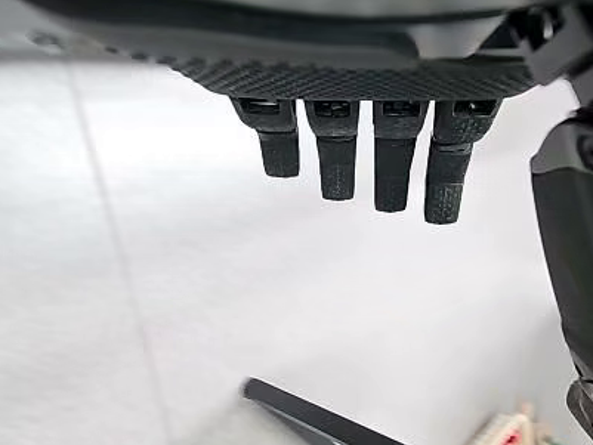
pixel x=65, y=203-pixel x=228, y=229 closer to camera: pixel x=65, y=203
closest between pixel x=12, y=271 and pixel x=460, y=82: pixel x=460, y=82
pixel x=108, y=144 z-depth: 0.614 m
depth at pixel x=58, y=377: 0.575 m
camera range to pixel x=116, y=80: 0.620 m
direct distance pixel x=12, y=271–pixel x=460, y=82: 0.590 m
